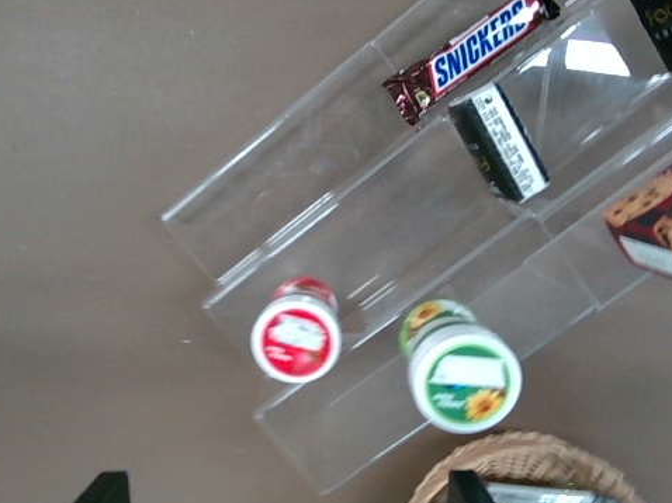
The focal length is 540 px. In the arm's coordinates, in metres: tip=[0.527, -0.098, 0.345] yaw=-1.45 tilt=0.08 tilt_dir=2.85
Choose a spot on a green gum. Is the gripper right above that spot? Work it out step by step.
Green gum: at (461, 371)
Spot straight below the gripper: (320, 316)
Error right in the image ≈ 0.075 m
Error up in the image ≈ -0.014 m
Image right, in the arm's axes = (cos(yaw), sin(yaw)) = (cos(-1.45), sin(-1.45)) = (0.121, -0.993)
Image up, in the arm's axes = (-sin(yaw), cos(yaw)) = (0.993, 0.121)
Move = error right × image right + error up × image up = 0.075 × (0.121, -0.993) + (-0.014) × (0.993, 0.121) = (-0.005, -0.076) m
New position = tip + move = (0.527, -0.098) + (-0.005, -0.076) = (0.522, -0.174) m
Distance to move = √((-0.005)² + (-0.076)²) = 0.076 m
Lined up (within 0.02 m)? 0.076 ≥ 0.02, so no
